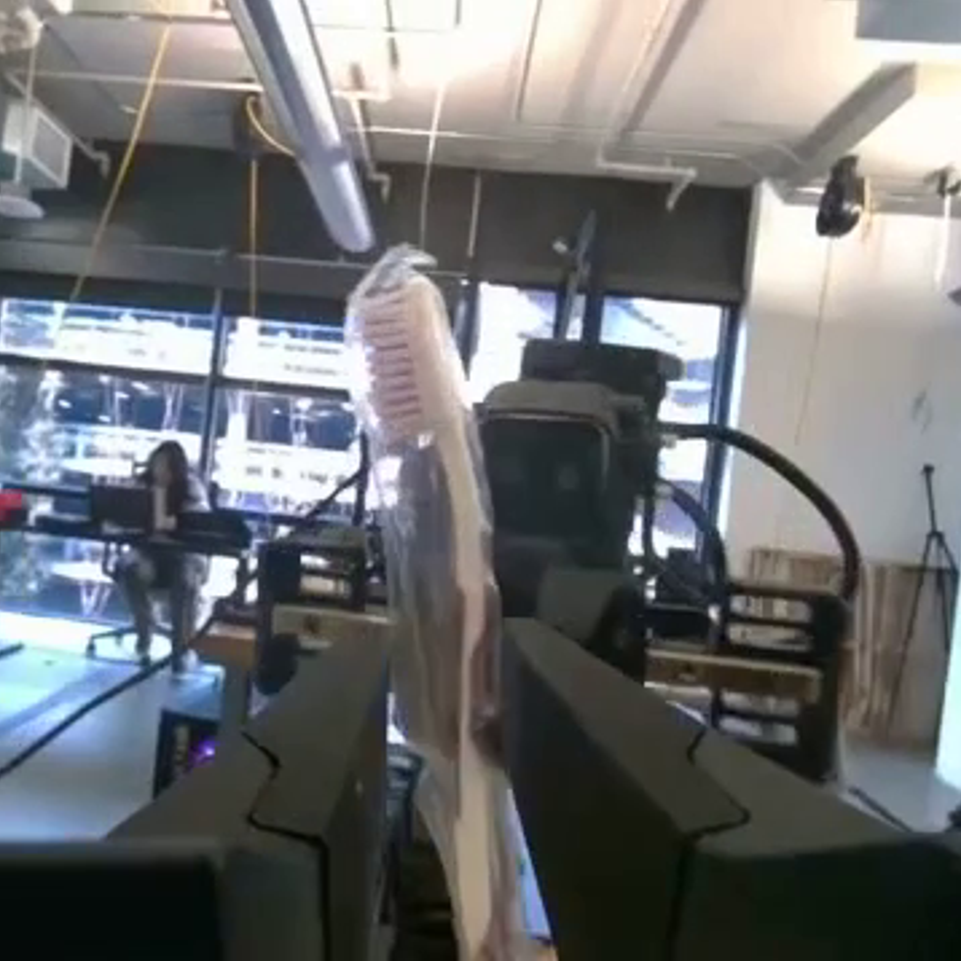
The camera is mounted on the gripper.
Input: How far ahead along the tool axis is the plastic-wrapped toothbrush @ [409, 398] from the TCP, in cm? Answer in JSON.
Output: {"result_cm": 6.0}
